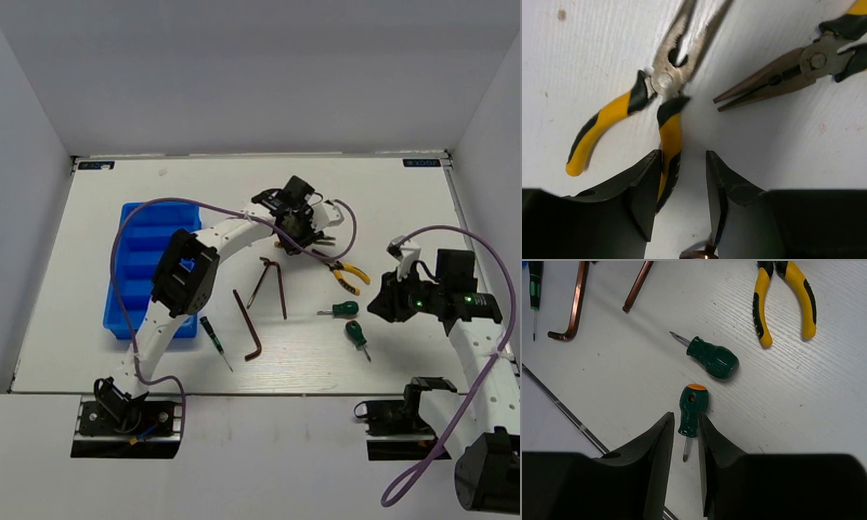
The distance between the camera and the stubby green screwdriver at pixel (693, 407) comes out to 23.0 centimetres.
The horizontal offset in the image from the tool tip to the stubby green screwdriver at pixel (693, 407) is 0.5 centimetres right.
